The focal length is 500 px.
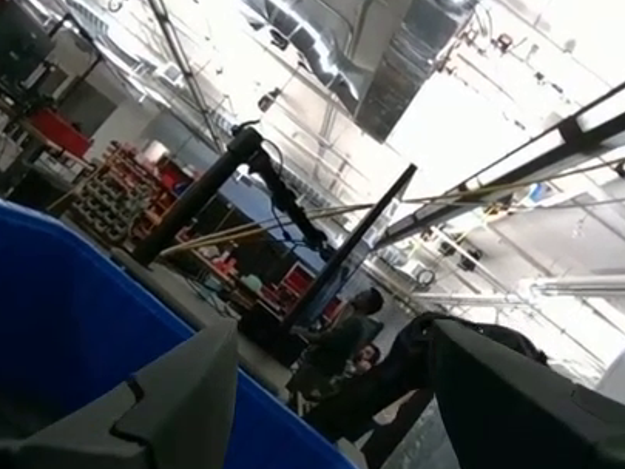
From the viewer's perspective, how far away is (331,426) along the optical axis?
24.14 inches

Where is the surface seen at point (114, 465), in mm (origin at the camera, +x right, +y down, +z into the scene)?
(-20, 23, 48)

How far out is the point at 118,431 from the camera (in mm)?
58

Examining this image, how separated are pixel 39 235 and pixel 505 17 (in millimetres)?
3015

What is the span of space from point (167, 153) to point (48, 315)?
17.786 ft

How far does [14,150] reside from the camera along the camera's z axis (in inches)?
176.86

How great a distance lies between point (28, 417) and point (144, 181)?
5337mm

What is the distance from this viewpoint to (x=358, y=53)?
410.3 cm

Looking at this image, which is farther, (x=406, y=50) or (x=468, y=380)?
(x=406, y=50)

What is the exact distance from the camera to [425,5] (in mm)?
2751

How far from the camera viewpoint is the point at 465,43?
10.295 ft

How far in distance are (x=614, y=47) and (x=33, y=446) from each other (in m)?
3.113

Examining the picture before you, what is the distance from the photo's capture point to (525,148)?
2476 mm

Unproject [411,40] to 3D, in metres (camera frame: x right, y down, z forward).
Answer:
(0.586, -1.156, 3.050)

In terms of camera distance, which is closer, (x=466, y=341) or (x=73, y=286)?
(x=466, y=341)

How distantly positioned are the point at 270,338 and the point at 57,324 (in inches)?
30.27

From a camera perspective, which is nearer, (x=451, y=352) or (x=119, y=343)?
(x=451, y=352)

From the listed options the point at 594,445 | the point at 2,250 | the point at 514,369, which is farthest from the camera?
the point at 2,250

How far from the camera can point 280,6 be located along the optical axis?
146.98 inches

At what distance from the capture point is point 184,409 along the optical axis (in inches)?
2.63

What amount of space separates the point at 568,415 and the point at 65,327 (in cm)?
55.1

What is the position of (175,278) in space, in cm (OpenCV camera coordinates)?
(-33.6, 10.8, 120.1)

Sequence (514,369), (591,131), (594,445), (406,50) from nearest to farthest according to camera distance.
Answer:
(594,445) → (514,369) → (591,131) → (406,50)
